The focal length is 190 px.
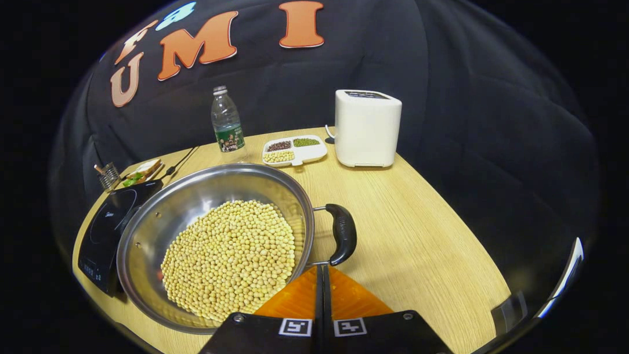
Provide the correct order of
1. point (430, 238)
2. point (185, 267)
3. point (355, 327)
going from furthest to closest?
point (430, 238) > point (185, 267) > point (355, 327)

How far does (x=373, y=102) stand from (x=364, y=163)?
13.9cm

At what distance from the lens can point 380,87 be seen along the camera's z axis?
63.4 cm

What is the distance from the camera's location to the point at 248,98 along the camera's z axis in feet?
2.02

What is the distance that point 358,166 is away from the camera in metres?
0.39

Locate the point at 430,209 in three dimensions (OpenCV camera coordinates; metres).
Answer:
(0.190, 0.058, 0.258)

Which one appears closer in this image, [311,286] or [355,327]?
[355,327]

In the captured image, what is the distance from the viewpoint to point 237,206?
0.27m

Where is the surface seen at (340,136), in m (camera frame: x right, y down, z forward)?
(0.051, -0.090, 0.356)

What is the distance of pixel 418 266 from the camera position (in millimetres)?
175

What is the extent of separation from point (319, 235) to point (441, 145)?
66.1cm

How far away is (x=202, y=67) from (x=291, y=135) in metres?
0.48

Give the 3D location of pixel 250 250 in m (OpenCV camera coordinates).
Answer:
(-0.079, 0.102, 0.205)

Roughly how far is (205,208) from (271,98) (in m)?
0.53

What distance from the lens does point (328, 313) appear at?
7.3 centimetres

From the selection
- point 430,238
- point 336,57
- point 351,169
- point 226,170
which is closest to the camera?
point 430,238

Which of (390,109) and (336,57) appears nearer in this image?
(390,109)

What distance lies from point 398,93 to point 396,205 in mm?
609

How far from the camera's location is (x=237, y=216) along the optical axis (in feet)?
0.84

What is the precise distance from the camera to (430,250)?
191mm

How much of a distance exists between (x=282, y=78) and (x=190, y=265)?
0.68 metres

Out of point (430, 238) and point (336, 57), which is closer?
point (430, 238)

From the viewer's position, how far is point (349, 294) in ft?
0.30
